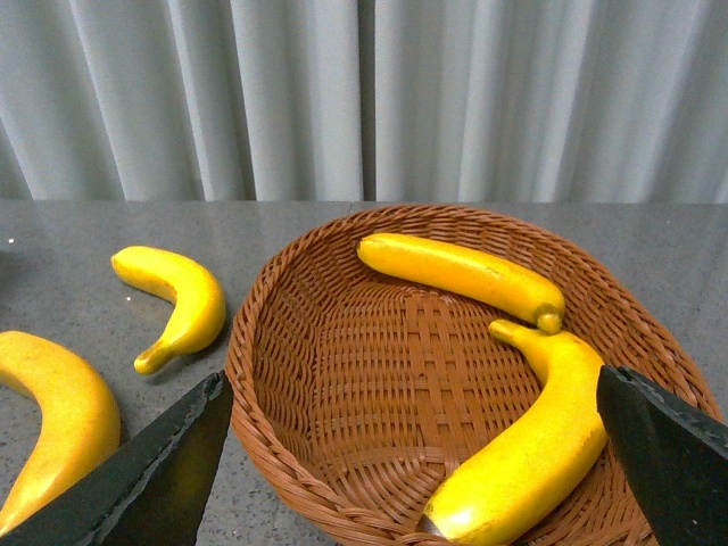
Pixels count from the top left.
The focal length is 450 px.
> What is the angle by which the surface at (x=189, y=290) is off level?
8°
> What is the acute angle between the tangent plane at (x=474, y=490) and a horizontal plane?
5°
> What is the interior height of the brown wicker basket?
5.8 cm
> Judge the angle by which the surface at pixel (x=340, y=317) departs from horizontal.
3°
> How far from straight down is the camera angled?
60°
